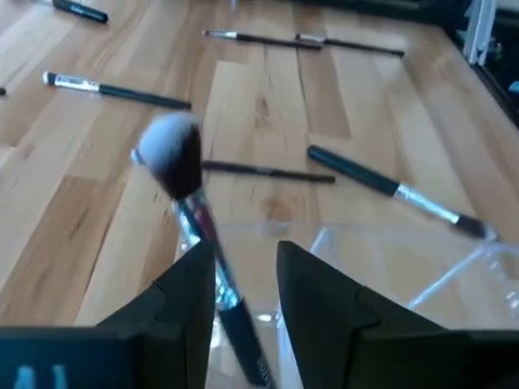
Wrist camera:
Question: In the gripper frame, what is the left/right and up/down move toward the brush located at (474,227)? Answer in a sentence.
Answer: In the tool frame, pointing the fingers straight at the brush located at (474,227) calls for a shift of 174 millimeters right and 51 millimeters down.

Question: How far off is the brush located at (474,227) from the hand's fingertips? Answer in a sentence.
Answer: Distance from the claw tips to the brush located at (474,227) is estimated at 226 millimeters.

